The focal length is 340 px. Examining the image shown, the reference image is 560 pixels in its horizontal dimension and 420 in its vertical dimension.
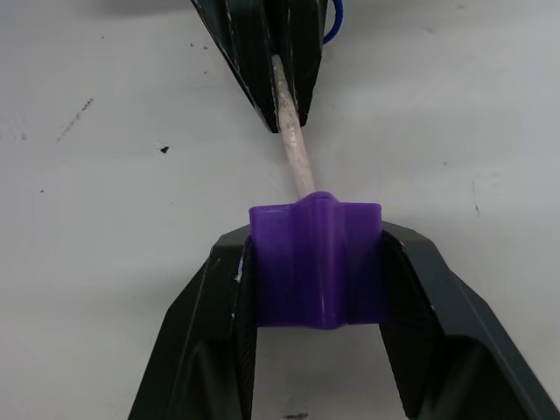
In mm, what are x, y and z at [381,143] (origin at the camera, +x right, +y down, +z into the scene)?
(33, -20, 111)

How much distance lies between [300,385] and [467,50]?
125 millimetres

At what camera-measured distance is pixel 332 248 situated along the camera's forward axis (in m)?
0.074

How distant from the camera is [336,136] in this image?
4.35 inches

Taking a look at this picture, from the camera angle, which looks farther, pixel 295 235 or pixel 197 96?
pixel 197 96

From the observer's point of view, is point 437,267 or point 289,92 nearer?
point 437,267

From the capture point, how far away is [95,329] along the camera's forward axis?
0.094 meters

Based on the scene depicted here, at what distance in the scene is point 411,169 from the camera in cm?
10.9

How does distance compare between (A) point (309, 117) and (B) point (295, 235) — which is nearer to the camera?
(B) point (295, 235)

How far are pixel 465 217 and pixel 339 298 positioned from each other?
0.056 metres

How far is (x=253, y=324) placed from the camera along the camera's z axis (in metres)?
0.074

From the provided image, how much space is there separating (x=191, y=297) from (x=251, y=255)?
1.8cm

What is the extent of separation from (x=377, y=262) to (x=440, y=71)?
0.264ft

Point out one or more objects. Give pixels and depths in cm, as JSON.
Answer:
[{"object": "purple block", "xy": [316, 262], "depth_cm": 7.4}]

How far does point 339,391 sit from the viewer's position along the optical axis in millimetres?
76

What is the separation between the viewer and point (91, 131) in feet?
0.370

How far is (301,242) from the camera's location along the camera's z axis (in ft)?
0.254

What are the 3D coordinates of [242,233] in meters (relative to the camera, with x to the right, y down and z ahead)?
(-0.009, 0.006, 0.086)
